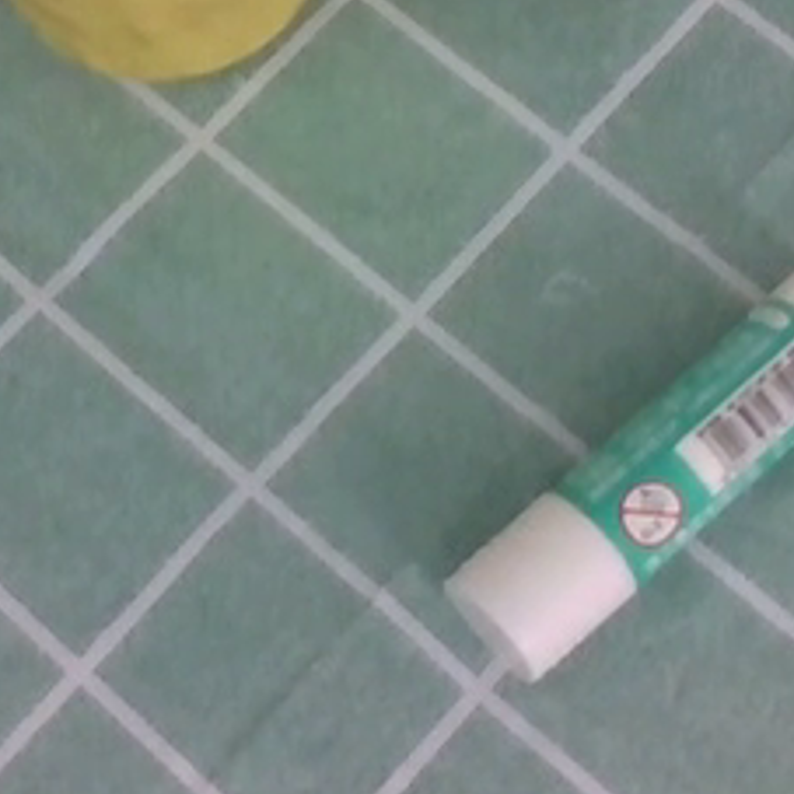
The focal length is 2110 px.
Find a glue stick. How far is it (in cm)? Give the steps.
Position in the image: (571, 561)
Edges: (644, 415), (726, 505)
Span in pixels = sqrt((726 - 644)^2 + (505 - 415)^2) = 122 px
Actual span: about 1.8 cm
Distance = focal length * actual span / span in pixels = 2110 * 1.8 / 122 = 31.1 cm
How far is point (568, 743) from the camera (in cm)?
32.6
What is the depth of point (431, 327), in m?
0.352
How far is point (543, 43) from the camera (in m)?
0.371
